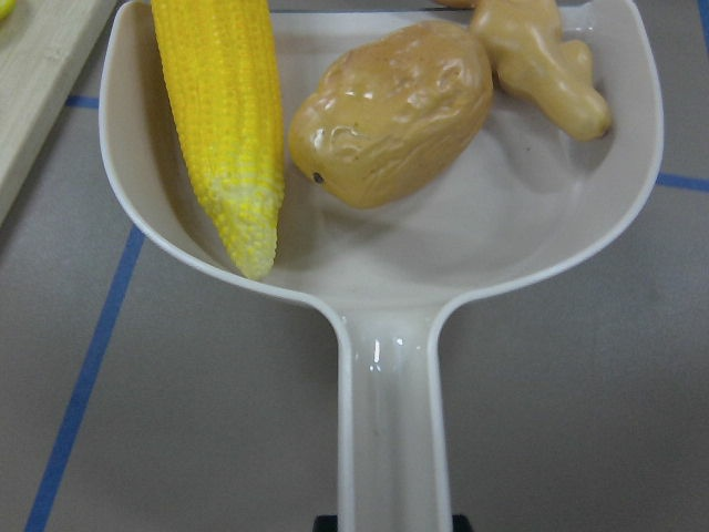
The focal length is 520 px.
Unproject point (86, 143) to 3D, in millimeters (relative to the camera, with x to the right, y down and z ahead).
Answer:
(-186, -87, 358)

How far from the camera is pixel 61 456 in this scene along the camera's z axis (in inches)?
10.81

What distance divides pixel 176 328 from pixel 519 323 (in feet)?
0.67

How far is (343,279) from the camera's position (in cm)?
23.6

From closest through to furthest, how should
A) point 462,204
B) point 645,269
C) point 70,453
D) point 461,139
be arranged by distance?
point 461,139 → point 462,204 → point 70,453 → point 645,269

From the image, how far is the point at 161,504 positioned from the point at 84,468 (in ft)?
0.15

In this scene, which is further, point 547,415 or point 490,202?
point 547,415

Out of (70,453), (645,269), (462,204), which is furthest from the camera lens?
(645,269)

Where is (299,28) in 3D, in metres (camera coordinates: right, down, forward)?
(-0.028, -0.123, 0.263)

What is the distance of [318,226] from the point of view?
9.66 inches

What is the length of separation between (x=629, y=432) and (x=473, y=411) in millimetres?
86

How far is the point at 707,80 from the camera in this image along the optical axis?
38.9 cm

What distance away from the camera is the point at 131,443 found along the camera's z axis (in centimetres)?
27.8

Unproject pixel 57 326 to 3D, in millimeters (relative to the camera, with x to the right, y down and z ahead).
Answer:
(-176, 34, 304)

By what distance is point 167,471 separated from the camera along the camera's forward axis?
0.893 ft

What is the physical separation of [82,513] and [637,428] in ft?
0.98

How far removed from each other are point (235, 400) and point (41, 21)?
12.81 inches

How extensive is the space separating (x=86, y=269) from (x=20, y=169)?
0.289ft

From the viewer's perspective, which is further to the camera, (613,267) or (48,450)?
(613,267)

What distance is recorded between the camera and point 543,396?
0.951 feet

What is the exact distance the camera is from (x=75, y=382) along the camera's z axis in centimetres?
29.1

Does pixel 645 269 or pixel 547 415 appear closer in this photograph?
pixel 547 415

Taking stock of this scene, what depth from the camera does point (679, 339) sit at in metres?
0.30
